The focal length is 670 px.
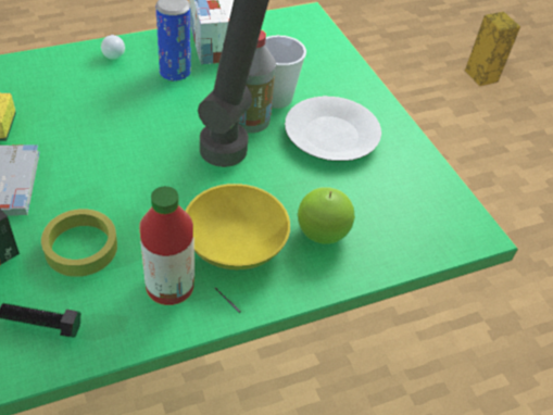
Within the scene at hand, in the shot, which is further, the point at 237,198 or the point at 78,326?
the point at 237,198

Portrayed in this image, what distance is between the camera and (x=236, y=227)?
2.983 ft

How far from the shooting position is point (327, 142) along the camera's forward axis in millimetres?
1040

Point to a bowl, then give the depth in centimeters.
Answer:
[238, 226], 91.1 centimeters

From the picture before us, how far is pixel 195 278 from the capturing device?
851mm

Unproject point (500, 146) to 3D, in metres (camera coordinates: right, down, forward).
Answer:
(0.822, -0.226, 2.504)

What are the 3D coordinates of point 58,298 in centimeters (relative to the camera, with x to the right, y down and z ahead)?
(-27.0, 11.2, 81.4)

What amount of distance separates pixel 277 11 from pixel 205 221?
560 mm

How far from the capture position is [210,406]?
1.719 metres

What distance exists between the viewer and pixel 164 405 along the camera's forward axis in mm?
1710

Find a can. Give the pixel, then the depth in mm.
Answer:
[173,37], 1049 mm

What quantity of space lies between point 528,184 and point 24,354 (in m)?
2.014

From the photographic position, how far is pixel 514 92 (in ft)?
8.957

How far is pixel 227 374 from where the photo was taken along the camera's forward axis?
1786mm

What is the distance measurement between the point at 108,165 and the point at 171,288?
0.268 m

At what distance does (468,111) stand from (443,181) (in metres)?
1.725

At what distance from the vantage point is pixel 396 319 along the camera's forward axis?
6.398 feet

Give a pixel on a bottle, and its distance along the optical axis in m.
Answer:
(167, 249), 0.739 m
